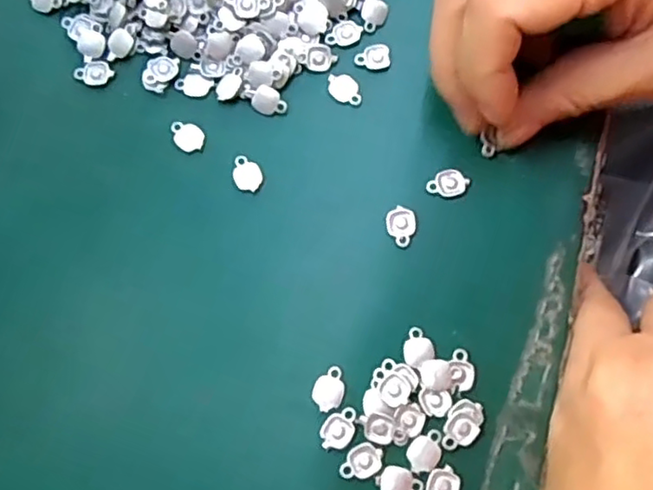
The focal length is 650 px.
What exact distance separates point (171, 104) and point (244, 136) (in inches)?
1.22

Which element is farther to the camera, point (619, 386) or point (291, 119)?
point (291, 119)

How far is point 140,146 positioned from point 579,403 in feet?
0.559

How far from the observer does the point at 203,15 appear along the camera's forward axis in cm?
23.5

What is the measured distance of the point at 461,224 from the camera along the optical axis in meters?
0.223

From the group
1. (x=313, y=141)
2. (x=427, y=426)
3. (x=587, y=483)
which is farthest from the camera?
(x=313, y=141)

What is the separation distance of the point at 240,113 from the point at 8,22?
0.329ft

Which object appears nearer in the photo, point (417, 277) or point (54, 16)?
point (417, 277)

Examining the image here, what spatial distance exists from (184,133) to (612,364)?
0.161 m

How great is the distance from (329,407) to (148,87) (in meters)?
0.132

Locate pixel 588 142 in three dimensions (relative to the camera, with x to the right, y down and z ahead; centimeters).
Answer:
(9.3, -3.7, 22.9)

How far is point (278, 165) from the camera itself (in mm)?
230

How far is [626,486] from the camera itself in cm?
17.4

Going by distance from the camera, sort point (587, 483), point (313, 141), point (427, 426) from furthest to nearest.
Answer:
point (313, 141) → point (427, 426) → point (587, 483)

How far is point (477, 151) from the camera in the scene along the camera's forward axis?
228 millimetres

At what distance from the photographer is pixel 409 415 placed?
0.207 meters

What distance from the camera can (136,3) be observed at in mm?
239

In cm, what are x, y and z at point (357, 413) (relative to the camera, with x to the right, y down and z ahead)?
(1.0, 5.4, 20.8)

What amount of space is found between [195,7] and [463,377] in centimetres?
16.1

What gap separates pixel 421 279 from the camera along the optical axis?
0.219m

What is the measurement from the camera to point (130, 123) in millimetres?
236

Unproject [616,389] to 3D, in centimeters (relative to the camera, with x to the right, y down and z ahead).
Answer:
(8.3, 4.1, 18.6)
